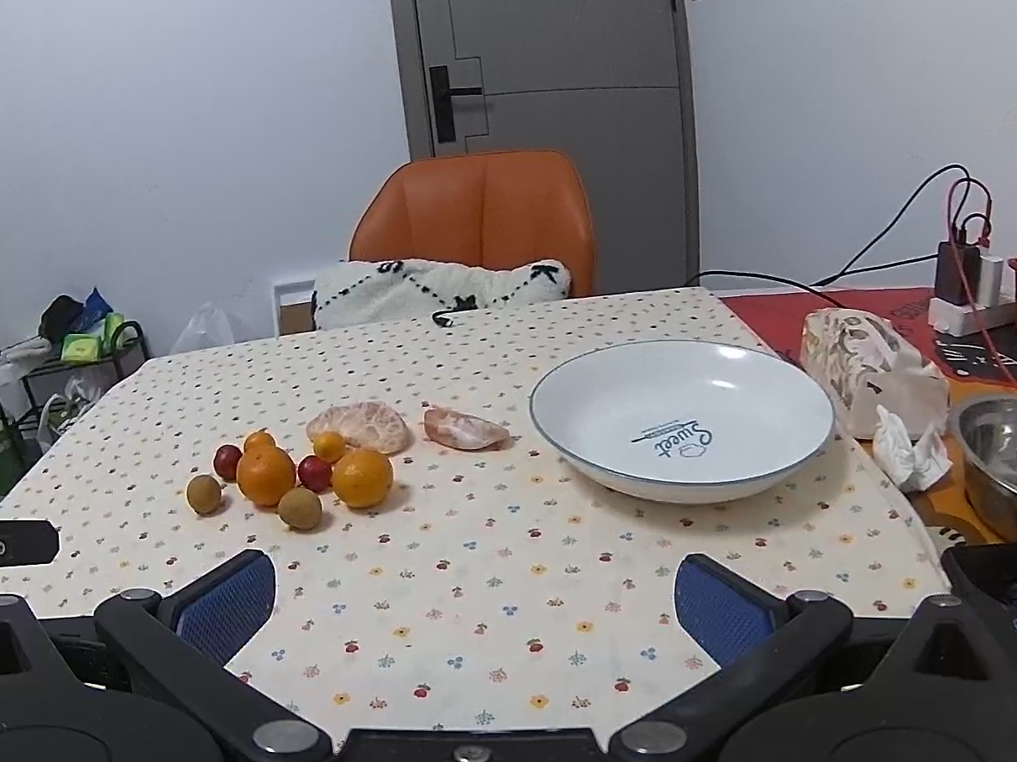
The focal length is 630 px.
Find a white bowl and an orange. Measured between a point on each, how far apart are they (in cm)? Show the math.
White bowl: pixel (679, 422), depth ≈ 43.8 cm
Orange: pixel (362, 475), depth ≈ 38.4 cm
Offset across the image ≈ 22.0 cm
Depth offset = 43.8 - 38.4 = 5.4 cm
Distance = sqrt(offset across the image^2 + depth offset^2) = sqrt(22.0^2 + 5.4^2) = 22.7 cm
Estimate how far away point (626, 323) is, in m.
0.646
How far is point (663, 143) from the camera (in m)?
1.771
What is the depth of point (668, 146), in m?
1.775
